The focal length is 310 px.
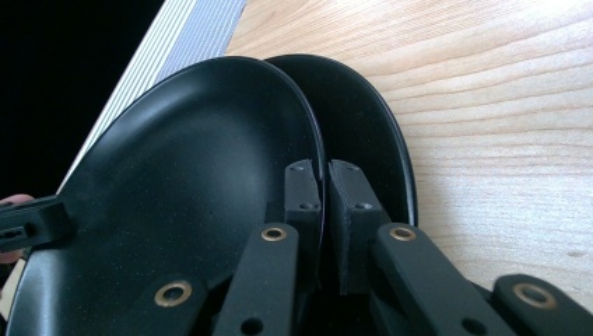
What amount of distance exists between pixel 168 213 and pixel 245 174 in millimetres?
59

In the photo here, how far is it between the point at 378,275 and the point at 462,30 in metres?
0.14

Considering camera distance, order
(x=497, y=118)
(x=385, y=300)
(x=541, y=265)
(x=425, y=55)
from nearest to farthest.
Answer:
(x=385, y=300) < (x=541, y=265) < (x=497, y=118) < (x=425, y=55)

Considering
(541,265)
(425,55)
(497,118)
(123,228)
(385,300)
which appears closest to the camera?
(385,300)

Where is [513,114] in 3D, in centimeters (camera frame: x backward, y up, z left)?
(-12.4, 2.2, -9.0)

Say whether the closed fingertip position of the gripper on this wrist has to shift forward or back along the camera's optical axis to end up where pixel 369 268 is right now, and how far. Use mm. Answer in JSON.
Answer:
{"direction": "back", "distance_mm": 37}

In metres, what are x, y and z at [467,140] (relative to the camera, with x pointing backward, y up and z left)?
(-0.130, 0.012, -0.074)

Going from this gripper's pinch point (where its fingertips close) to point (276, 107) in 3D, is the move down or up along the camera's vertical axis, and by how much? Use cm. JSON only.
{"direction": "up", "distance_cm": 3.8}

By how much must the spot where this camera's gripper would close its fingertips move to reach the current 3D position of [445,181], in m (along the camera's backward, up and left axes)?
(-0.016, 0.001, -0.055)

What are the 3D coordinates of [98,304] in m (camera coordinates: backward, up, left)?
(-0.169, -0.077, 0.111)

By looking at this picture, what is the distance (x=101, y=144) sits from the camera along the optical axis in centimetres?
21.7

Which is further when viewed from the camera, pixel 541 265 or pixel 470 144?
pixel 470 144

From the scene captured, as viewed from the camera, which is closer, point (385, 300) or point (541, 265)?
point (385, 300)

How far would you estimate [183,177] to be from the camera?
0.19m

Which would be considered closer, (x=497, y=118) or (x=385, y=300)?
(x=385, y=300)

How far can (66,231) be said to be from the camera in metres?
0.20

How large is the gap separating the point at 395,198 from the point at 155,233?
5.80 inches

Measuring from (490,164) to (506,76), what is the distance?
4.3 cm

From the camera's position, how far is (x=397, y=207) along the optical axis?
90 mm

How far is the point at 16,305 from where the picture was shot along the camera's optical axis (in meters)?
0.18

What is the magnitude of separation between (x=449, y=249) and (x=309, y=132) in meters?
0.07

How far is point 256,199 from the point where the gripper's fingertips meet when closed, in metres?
0.04

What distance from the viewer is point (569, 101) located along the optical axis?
114 mm

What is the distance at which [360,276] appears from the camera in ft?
0.26

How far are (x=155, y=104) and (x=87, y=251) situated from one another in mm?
106

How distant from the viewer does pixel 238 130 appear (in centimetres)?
17.7

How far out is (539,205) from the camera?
0.347 feet
